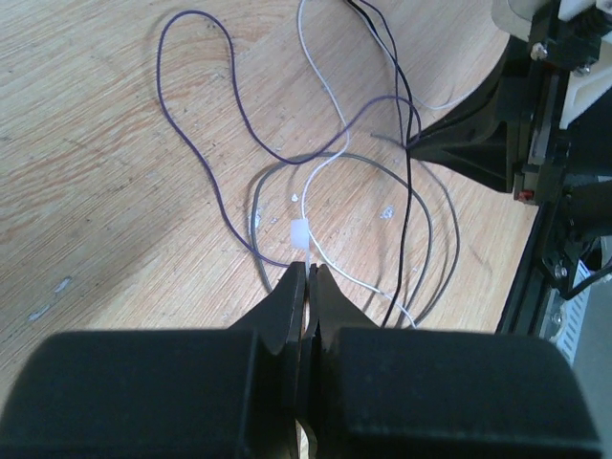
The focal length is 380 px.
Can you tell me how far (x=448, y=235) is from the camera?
333 millimetres

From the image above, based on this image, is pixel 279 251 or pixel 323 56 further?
pixel 323 56

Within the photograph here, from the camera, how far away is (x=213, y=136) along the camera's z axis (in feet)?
0.75

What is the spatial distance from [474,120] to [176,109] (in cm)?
17.9

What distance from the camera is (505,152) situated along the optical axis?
241 millimetres

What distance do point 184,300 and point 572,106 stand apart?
0.22 meters

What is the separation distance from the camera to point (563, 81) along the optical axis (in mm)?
169

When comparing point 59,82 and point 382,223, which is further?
point 382,223

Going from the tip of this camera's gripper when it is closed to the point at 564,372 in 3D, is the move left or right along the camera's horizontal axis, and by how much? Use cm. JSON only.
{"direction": "right", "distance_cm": 2.9}

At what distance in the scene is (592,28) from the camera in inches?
5.26

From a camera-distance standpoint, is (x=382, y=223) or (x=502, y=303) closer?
(x=382, y=223)

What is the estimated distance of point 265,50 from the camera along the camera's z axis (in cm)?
25.7

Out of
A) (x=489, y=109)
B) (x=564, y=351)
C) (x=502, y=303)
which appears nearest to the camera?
(x=489, y=109)

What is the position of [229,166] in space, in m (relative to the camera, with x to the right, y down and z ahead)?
(-0.047, -0.039, 0.232)

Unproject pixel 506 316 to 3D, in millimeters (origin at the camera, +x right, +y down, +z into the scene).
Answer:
(194, 84, 361)

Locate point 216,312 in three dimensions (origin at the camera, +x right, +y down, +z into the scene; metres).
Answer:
(-0.051, 0.047, 0.215)

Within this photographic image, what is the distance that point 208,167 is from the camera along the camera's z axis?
0.22 meters

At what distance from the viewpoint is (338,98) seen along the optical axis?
28.7 cm

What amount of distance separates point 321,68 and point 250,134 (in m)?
0.09

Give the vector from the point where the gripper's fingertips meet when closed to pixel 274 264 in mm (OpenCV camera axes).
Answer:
(-14, 4, 89)

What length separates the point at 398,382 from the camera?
0.03 metres

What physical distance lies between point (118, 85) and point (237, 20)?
9.5cm

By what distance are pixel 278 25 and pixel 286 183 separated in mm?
116

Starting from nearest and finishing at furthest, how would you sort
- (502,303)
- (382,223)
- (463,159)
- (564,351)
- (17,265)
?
(17,265)
(463,159)
(382,223)
(502,303)
(564,351)

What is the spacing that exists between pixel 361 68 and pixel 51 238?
9.86 inches

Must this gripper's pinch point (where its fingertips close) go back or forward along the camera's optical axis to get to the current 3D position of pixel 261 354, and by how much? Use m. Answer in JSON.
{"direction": "back", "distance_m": 0.110}

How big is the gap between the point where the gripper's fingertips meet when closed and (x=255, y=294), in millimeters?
86
